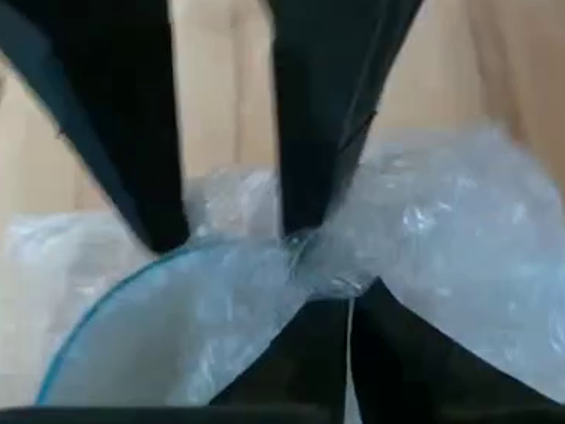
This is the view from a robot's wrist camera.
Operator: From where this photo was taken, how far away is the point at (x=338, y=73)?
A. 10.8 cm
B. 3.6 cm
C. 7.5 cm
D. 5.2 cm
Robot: C. 7.5 cm
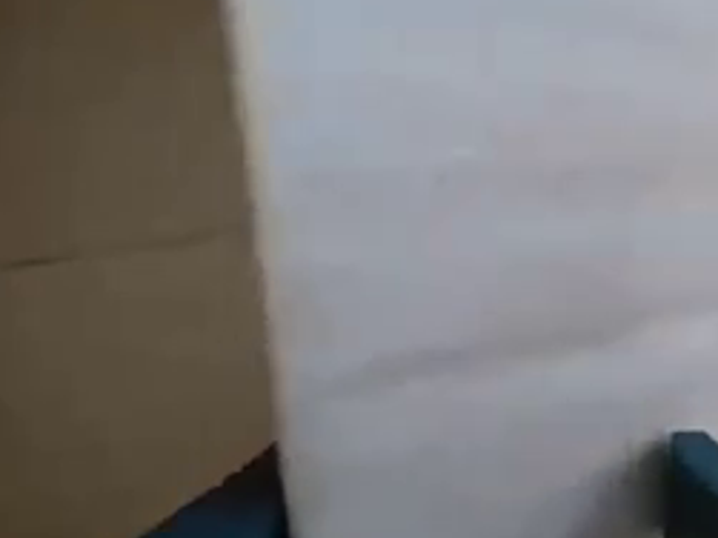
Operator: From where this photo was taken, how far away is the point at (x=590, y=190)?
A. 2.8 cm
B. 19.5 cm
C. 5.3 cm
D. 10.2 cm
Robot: D. 10.2 cm
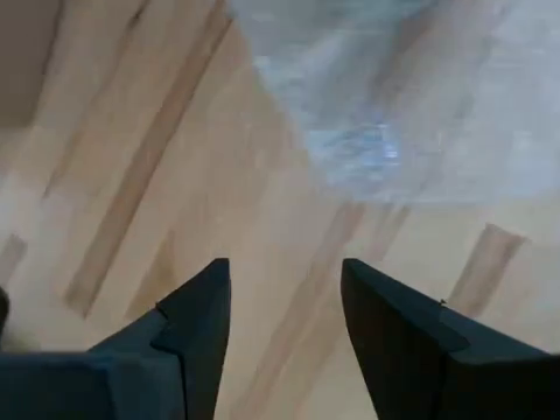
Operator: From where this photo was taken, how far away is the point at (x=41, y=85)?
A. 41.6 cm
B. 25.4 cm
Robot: B. 25.4 cm
